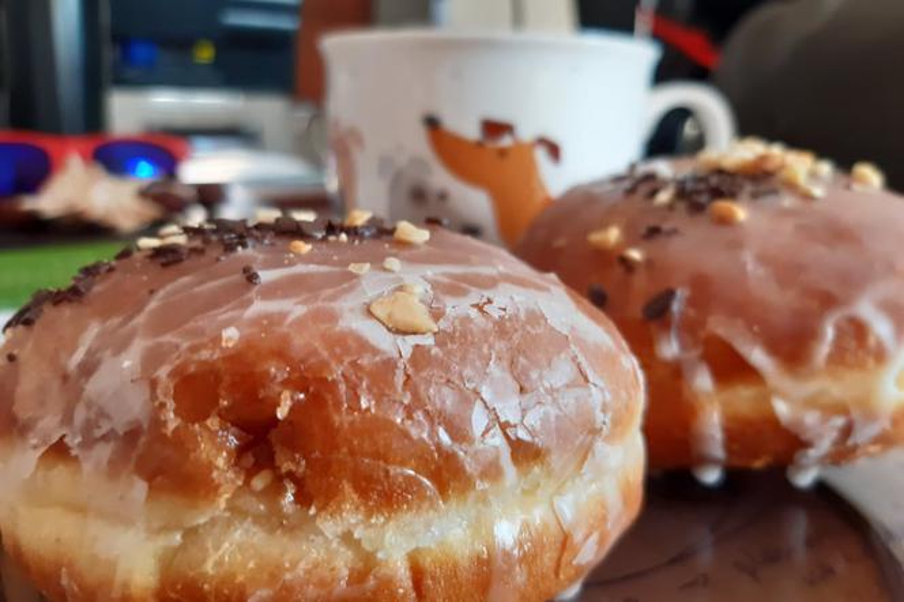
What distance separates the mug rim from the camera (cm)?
39.4 centimetres

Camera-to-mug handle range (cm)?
45.3 centimetres

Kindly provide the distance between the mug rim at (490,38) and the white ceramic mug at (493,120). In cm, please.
2.2 centimetres

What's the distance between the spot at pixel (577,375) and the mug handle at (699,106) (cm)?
19.7 centimetres

